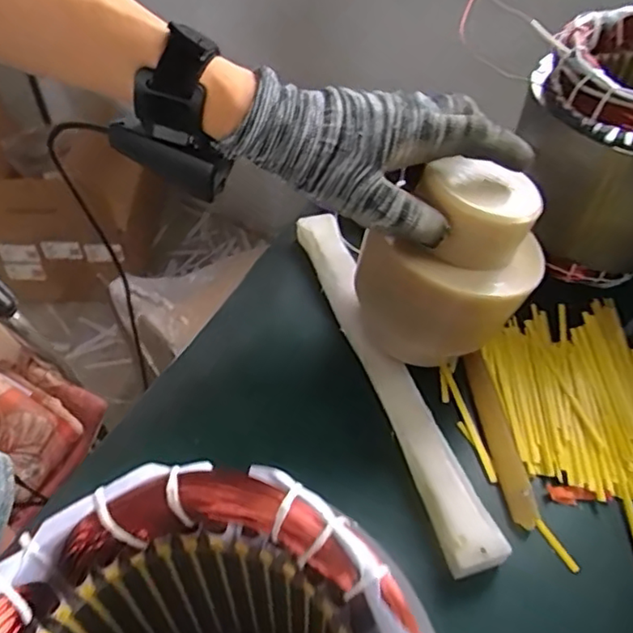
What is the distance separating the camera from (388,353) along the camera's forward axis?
0.421m

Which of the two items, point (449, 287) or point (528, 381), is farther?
point (528, 381)

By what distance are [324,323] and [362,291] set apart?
71 mm

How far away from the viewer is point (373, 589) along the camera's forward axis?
0.179 m

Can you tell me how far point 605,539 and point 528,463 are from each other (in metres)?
0.059

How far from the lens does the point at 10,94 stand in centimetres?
150.3

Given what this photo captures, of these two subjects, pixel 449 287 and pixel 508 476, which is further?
pixel 508 476

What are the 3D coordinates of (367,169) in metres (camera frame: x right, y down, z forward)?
(0.028, -0.080, 0.331)

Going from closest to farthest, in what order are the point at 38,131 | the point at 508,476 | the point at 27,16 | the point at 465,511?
the point at 27,16 < the point at 465,511 < the point at 508,476 < the point at 38,131

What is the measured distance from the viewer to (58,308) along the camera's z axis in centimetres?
143.3

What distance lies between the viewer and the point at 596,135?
0.419 meters

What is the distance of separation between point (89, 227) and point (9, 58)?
1054 millimetres

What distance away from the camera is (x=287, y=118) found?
32.8 cm

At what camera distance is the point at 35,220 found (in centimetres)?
127.2

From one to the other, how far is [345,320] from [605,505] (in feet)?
0.687

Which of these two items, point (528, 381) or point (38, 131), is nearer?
point (528, 381)

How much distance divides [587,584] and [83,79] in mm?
392

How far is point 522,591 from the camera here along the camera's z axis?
1.184 feet

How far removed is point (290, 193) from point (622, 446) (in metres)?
1.150

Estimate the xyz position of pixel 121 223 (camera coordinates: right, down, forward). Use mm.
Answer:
(-411, -195, 1288)

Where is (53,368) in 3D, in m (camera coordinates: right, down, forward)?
(-0.304, 0.060, 0.706)

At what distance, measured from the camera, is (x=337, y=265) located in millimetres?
480

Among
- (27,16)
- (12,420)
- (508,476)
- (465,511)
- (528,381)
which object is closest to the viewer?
(27,16)
